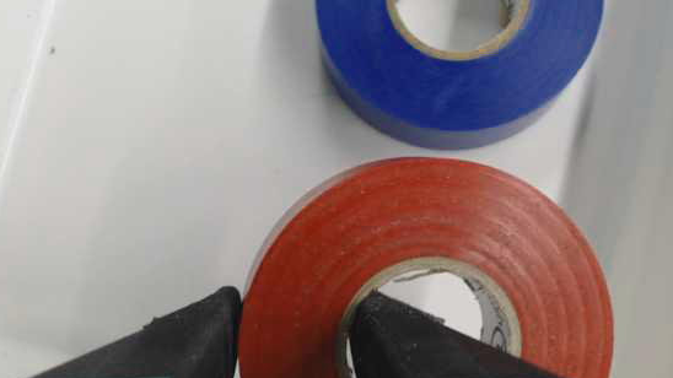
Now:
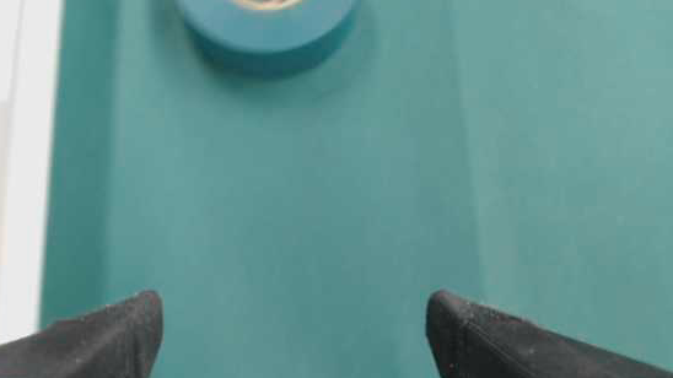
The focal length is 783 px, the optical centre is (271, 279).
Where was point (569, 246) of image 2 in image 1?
out of view
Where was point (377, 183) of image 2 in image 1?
out of view
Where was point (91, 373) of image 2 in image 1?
on the gripper
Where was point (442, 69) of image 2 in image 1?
out of view
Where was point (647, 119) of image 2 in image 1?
out of view
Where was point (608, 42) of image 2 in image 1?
out of view
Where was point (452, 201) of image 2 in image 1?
out of view
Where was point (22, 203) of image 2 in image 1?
out of view
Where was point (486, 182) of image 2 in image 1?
out of view
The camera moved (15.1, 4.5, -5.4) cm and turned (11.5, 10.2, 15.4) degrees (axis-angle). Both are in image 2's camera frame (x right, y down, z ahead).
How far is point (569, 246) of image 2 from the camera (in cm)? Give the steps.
In image 1: out of view, so can't triangulate
Depth by eye ≈ 27.4 cm
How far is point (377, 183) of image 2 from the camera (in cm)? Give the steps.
In image 1: out of view, so can't triangulate
Depth by eye ≈ 28.1 cm
